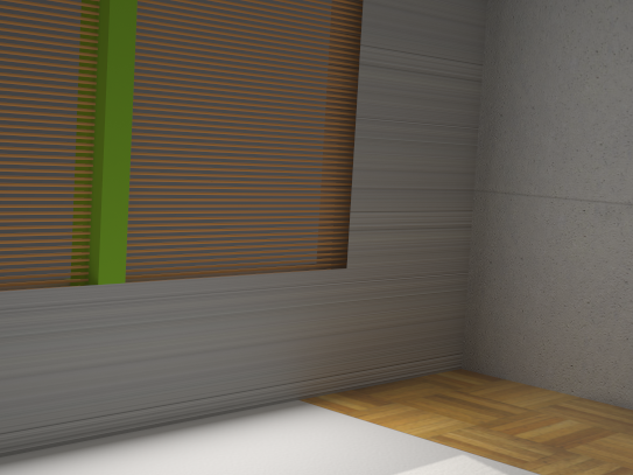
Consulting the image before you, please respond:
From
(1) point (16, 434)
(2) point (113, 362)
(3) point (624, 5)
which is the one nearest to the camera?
(1) point (16, 434)

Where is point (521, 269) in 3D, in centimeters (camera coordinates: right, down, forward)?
(119, 18, 595)

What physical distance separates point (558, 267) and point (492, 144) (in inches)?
33.3

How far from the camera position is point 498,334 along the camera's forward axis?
6.07 meters

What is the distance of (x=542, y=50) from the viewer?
19.1ft

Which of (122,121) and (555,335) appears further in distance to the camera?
(555,335)

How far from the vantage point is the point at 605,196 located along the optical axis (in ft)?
18.2

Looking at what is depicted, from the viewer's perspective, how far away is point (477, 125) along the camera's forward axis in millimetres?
6123

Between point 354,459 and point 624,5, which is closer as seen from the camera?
point 354,459

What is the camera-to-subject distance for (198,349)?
15.7ft

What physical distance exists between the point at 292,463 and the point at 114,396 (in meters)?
0.84

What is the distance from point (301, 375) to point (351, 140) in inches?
49.6

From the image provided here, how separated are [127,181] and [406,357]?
2179 millimetres

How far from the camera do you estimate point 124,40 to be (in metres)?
4.32

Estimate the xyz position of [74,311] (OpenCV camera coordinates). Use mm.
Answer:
(-1001, 303, 4284)

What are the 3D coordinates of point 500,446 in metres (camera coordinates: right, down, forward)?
(0.83, 0.94, 4.65)

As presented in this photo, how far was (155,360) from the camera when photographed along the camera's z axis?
4.61 meters

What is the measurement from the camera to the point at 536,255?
5.87 meters

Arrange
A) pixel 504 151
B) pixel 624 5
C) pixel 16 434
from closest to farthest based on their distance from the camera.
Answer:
pixel 16 434
pixel 624 5
pixel 504 151

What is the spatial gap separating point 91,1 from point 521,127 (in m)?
2.67

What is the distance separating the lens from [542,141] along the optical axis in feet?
19.1

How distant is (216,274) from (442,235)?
153cm
